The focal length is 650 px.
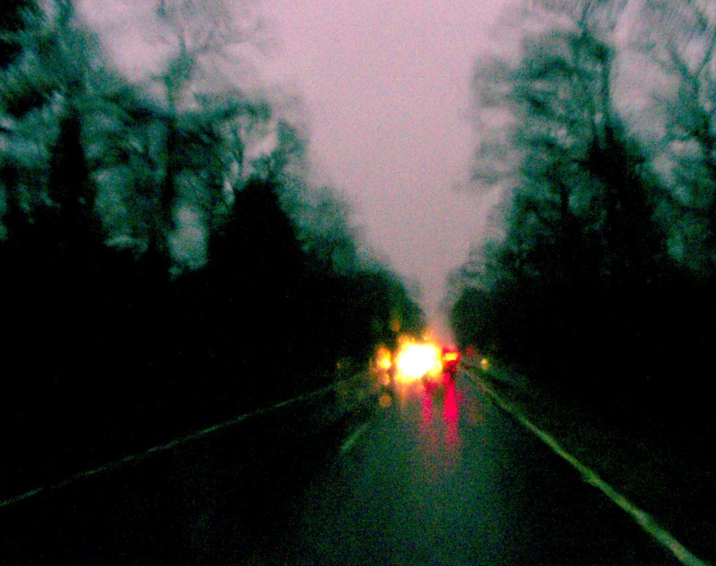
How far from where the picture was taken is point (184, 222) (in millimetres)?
31143

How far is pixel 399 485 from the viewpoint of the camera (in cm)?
737

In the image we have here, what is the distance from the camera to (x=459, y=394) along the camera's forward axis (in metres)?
29.3

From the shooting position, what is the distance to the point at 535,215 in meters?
44.0

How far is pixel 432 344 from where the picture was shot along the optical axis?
97.0 feet

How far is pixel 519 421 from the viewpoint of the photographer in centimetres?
1390

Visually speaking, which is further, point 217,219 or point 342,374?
point 342,374

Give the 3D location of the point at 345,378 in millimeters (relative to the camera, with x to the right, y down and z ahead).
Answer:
(-711, 5481, 37867)

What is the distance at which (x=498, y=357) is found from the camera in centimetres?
3664

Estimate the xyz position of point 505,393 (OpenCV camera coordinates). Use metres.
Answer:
(5.13, 3.77, 22.09)

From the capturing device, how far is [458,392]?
96.4 feet

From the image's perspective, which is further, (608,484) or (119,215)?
(119,215)

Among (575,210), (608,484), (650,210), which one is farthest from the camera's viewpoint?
(575,210)

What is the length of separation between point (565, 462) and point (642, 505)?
2.37 meters

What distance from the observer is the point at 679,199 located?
24075 mm

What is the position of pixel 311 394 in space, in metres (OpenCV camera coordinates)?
(-1.73, 4.17, 24.88)

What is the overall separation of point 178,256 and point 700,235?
72.7ft

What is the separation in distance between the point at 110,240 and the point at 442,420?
15415 mm

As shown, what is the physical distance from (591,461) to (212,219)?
984 inches

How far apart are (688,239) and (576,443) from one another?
14794 millimetres

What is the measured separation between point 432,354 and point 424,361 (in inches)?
20.2

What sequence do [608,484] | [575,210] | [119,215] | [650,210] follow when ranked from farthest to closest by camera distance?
[575,210], [119,215], [650,210], [608,484]
